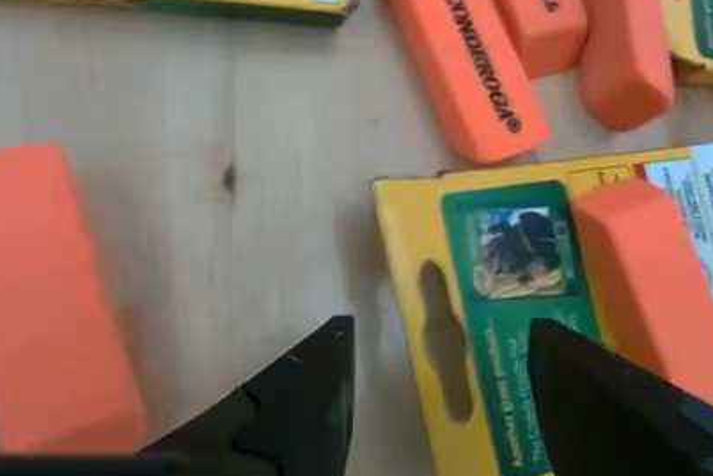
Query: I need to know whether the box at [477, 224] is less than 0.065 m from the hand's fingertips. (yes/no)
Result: yes
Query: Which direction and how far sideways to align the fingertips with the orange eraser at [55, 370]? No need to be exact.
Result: 0.07 m to the left
